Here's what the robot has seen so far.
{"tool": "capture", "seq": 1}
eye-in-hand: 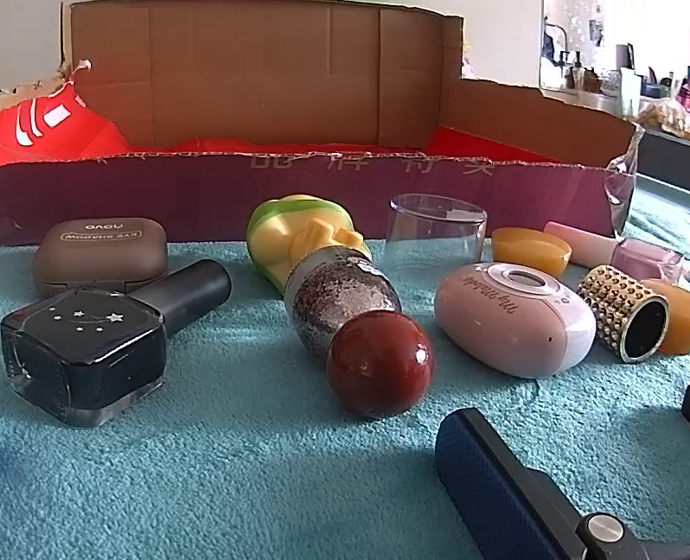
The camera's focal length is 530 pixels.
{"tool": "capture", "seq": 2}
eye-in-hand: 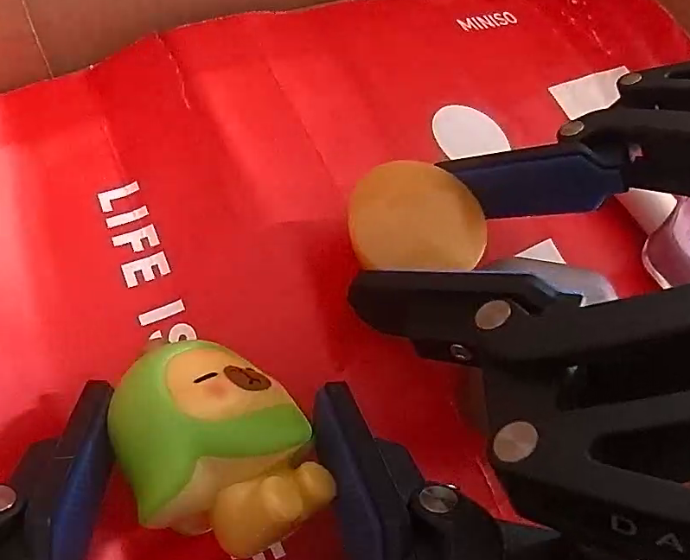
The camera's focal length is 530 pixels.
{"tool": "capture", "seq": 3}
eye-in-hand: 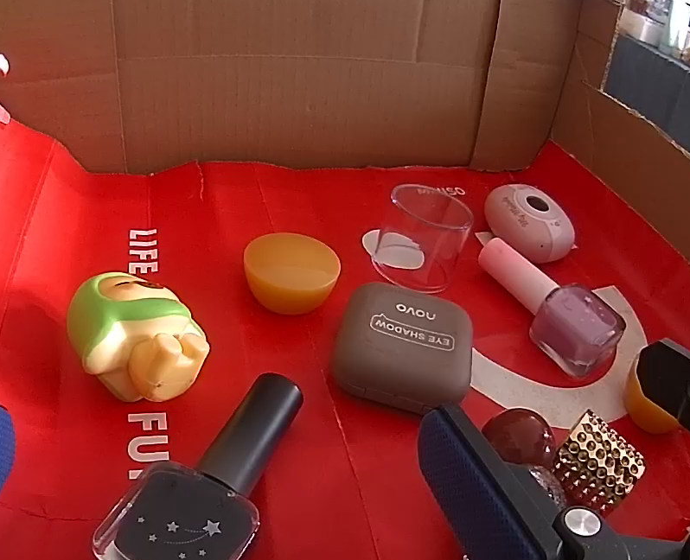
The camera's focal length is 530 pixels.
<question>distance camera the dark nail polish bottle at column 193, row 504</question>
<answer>About 12 cm</answer>
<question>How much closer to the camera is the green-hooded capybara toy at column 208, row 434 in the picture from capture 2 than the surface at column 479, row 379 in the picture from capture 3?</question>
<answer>11 cm</answer>
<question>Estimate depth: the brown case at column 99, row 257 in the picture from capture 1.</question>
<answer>About 16 cm</answer>
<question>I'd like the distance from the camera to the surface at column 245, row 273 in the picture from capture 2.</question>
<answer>About 14 cm</answer>
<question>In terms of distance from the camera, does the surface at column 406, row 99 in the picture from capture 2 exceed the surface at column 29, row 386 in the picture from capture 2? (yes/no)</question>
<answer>Yes</answer>
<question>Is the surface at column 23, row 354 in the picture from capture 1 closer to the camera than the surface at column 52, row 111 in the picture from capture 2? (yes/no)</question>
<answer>Yes</answer>
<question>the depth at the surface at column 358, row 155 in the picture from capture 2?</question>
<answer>About 16 cm</answer>
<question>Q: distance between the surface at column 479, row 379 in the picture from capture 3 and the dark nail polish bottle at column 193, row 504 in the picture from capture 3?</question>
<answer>About 12 cm</answer>
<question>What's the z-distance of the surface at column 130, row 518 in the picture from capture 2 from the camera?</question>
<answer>About 11 cm</answer>
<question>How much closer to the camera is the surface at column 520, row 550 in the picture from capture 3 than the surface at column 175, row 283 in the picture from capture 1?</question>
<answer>8 cm</answer>
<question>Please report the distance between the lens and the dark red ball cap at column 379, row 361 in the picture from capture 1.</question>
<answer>About 12 cm</answer>
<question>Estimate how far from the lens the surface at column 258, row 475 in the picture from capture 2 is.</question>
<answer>About 9 cm</answer>
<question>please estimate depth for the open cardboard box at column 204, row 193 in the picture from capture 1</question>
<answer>About 22 cm</answer>
